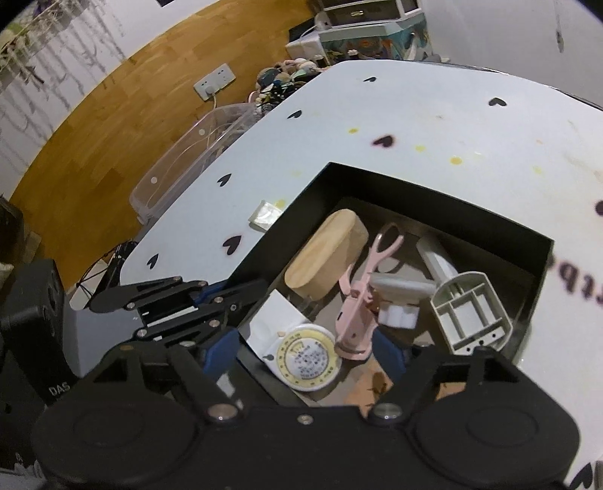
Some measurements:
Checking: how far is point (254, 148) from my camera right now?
approx. 46.0 centimetres
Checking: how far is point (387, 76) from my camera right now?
approx. 43.0 centimetres
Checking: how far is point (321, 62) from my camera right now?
approx. 90.6 centimetres
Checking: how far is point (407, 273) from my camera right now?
approx. 22.7 centimetres
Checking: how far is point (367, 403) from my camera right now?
approx. 17.0 centimetres
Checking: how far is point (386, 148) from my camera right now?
approx. 32.5 centimetres
